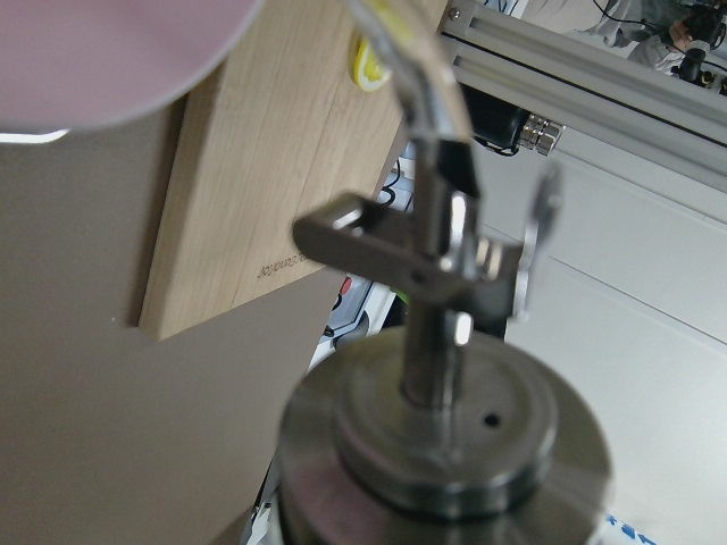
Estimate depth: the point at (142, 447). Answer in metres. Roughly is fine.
0.38 metres
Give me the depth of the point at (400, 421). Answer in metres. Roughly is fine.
0.16 metres
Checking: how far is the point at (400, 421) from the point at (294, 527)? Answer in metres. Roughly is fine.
0.04 metres
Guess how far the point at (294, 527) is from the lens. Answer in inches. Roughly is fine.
6 inches
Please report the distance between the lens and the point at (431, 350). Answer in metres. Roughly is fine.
0.15 metres
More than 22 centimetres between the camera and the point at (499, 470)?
No
